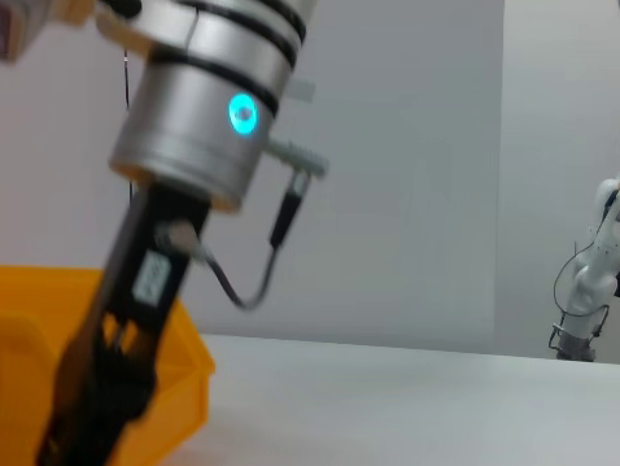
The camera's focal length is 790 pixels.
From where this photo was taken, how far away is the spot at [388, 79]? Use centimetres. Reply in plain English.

The camera sees the spot at [388, 79] at a depth of 79.7 cm.

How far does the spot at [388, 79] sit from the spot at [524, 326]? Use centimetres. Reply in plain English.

Straight-line distance, the spot at [524, 326] to the spot at [388, 79]: 192.1 cm.

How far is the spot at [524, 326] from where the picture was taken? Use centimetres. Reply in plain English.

From the lens, the spot at [524, 326] is about 255.8 cm away.

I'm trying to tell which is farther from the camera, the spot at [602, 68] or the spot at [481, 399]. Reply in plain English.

Between the spot at [602, 68] and the spot at [481, 399], the more distant from the lens is the spot at [602, 68].

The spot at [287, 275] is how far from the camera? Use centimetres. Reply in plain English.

The spot at [287, 275] has a depth from the camera of 84.2 cm.

